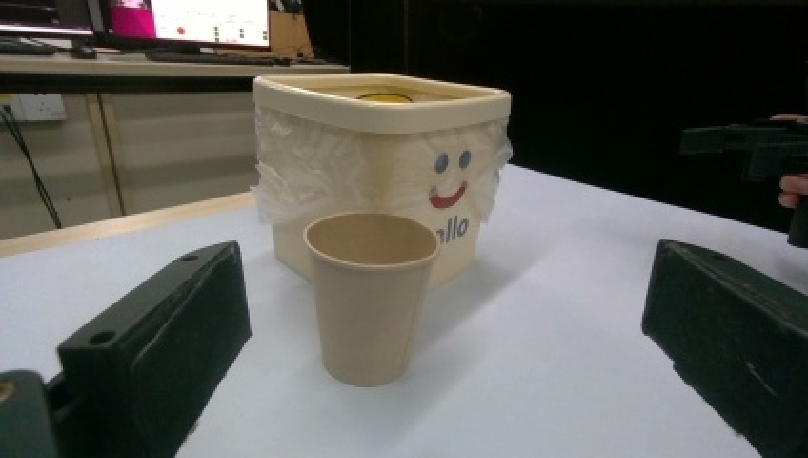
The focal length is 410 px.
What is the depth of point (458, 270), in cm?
34.7
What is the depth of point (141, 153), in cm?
133.5
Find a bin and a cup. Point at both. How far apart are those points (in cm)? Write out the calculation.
Bin: at (380, 142), depth: about 23.6 cm
Cup: at (374, 250), depth: about 25.8 cm
Difference across the image: about 6.3 cm
Depth difference = 25.8 - 23.6 = 2.2 cm
Total distance = sqrt(difference across the image^2 + depth difference^2) = sqrt(6.3^2 + 2.2^2) = 6.7 cm
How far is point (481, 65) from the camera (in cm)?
136.5
